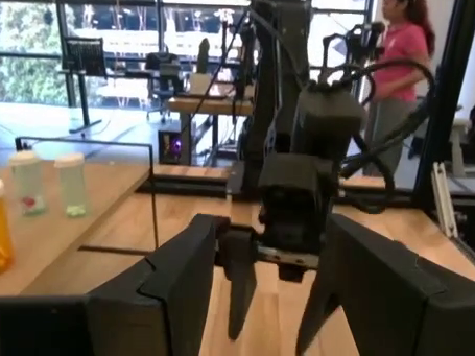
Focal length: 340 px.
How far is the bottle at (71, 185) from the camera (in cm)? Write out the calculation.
Real span ~ 6.5 cm
Opposite edges: (68, 153), (74, 217)
Span in pixels = sqrt((74 - 68)**2 + (217 - 153)**2) = 64 px
Distance = focal length * real span / span in pixels = 340 * 6.5 / 64 = 34.5 cm
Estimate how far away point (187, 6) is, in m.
3.643
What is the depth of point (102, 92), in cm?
384.3
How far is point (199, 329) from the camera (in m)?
0.086
